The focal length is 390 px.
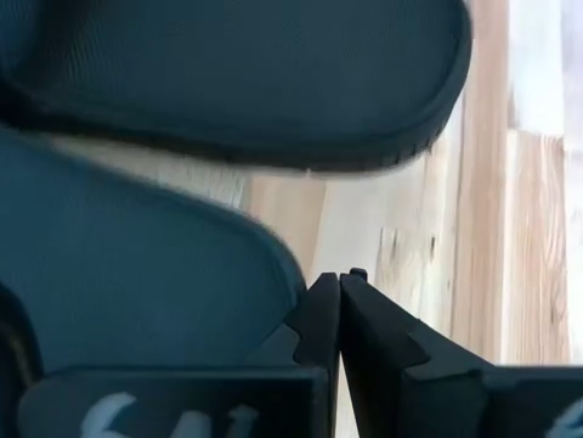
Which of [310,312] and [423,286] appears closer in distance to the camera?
[310,312]

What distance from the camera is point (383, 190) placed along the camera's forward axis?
29.3 centimetres

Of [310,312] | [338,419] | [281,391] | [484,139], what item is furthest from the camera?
[484,139]

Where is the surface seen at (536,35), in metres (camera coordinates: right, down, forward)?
(0.212, -0.158, 0.332)

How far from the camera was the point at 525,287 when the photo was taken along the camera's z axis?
10.45 inches

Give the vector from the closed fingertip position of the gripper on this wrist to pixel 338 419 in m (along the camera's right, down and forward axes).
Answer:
(0.016, 0.106, 0.136)

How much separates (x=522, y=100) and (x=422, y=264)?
16.4 centimetres

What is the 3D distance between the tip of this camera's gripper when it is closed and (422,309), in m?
0.177

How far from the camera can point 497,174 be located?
29.3cm

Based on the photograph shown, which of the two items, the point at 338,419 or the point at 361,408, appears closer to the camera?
the point at 361,408

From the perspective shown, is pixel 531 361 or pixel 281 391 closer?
pixel 281 391

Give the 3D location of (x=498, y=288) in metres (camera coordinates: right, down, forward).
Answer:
(0.143, 0.048, 0.266)

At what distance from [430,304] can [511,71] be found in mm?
210

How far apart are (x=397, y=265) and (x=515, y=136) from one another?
14.3cm

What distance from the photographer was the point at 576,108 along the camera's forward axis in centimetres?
30.7

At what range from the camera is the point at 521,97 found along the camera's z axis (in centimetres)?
31.3

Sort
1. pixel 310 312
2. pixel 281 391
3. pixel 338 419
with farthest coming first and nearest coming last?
1. pixel 338 419
2. pixel 310 312
3. pixel 281 391

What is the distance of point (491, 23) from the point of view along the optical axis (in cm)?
33.7

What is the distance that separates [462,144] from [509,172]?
0.134ft

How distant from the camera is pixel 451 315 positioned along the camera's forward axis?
262 mm

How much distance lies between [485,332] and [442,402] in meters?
0.247

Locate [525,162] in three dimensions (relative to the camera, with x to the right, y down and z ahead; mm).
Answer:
(179, -43, 295)

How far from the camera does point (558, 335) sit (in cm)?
25.4

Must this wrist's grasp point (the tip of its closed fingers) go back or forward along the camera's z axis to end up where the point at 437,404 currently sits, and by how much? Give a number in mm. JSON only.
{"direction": "back", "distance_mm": 63}

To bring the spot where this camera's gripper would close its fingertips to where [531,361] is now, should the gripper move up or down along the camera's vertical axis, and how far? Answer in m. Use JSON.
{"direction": "down", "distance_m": 0.074}

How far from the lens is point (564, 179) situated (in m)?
0.289

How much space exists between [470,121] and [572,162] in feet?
0.270
